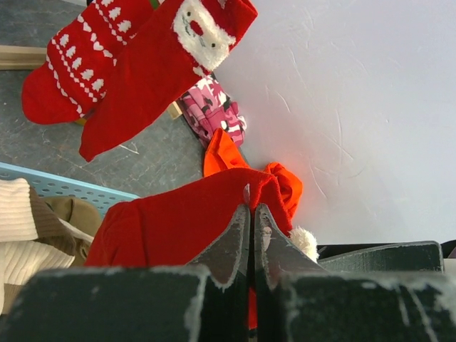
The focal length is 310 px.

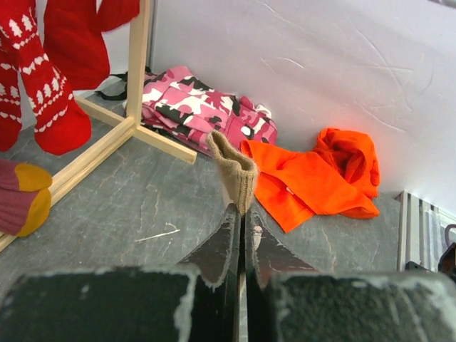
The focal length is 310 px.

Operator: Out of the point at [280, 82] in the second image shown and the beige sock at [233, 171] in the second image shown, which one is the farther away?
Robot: The point at [280, 82] in the second image shown.
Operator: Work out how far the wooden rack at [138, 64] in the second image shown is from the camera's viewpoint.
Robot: 0.506 metres.
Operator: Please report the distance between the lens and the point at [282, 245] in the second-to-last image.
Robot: 0.091 metres.
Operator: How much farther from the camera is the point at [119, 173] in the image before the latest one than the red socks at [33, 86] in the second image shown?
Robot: 0.221 metres.
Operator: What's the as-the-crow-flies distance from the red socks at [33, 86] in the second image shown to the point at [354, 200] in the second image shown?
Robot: 0.538 metres.
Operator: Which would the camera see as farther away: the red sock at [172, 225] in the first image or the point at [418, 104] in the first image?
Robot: The point at [418, 104] in the first image.
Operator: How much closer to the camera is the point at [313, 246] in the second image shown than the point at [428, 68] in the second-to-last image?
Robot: 0.099 metres.
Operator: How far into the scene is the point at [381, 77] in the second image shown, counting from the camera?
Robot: 0.593 metres.
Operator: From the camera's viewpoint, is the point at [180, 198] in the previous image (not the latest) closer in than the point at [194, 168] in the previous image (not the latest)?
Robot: Yes.
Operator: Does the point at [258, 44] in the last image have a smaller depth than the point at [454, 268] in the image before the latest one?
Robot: No.
